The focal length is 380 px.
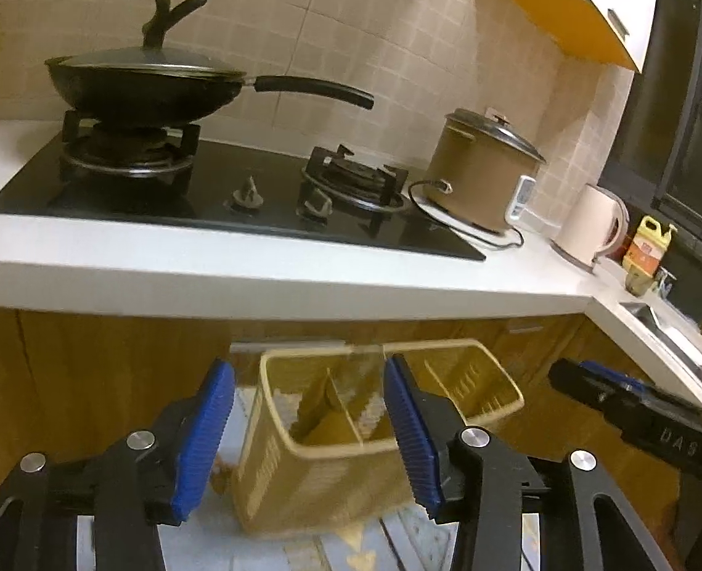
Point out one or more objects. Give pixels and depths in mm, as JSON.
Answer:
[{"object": "beige slotted utensil holder", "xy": [329, 451], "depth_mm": 172}, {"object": "white countertop", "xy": [187, 266], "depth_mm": 309}, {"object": "rice cooker", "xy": [483, 173], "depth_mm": 775}, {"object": "kettle", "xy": [594, 229], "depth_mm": 933}, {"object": "lidded wok", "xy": [144, 81], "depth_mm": 339}, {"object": "black gas hob", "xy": [249, 198], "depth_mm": 428}]

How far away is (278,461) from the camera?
0.580 feet

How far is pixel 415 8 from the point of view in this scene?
0.785 m

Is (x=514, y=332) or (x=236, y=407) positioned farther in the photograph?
(x=514, y=332)

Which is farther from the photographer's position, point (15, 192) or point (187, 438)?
point (15, 192)

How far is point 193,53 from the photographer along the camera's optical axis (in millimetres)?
426

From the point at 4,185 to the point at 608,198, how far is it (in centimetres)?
130.3

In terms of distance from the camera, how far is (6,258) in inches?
8.41

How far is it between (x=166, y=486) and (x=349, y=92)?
524 millimetres

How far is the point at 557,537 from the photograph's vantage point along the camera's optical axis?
5.6 centimetres

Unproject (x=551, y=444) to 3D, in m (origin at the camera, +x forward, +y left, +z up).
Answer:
(0.844, -0.542, -0.418)

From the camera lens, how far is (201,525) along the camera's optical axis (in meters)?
0.227

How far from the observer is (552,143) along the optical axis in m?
1.168

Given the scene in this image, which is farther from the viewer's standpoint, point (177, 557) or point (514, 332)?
point (514, 332)

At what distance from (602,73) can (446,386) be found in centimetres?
131.4

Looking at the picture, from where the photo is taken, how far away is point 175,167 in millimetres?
479

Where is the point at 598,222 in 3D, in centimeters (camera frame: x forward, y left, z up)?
(92.0, -72.4, 17.1)

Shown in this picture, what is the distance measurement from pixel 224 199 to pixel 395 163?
27.10 inches
